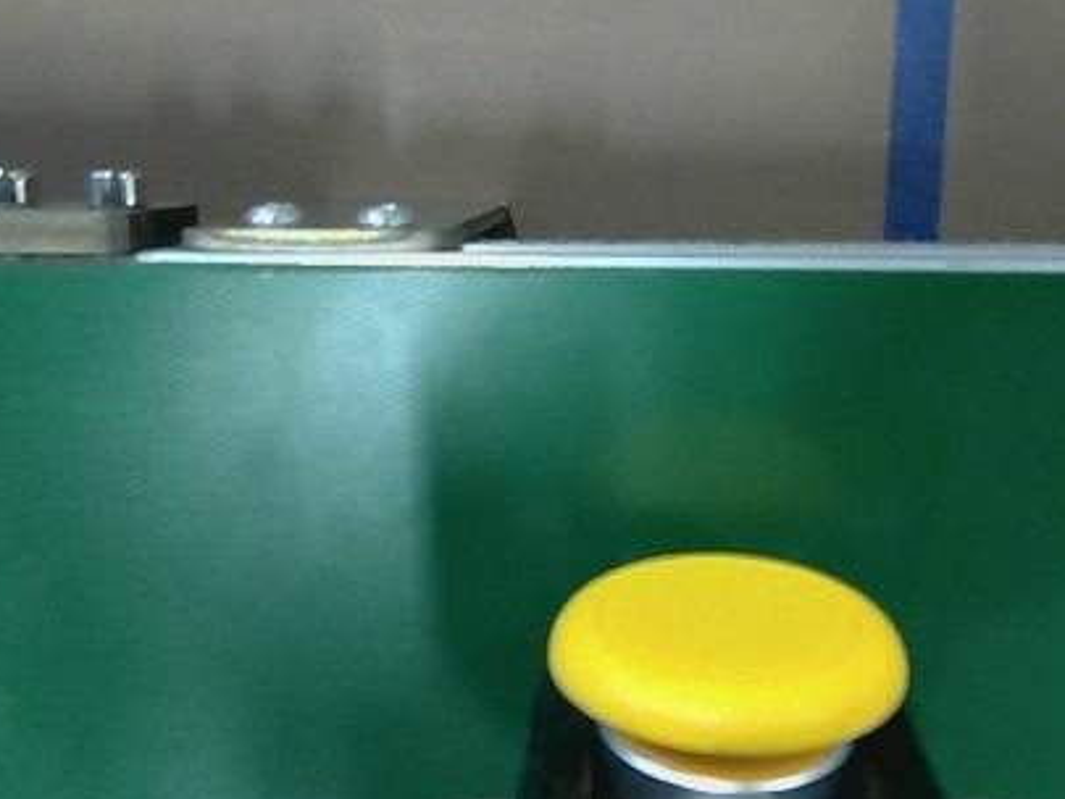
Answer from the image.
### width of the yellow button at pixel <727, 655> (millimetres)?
38

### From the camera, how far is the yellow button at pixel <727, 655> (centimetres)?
12.7

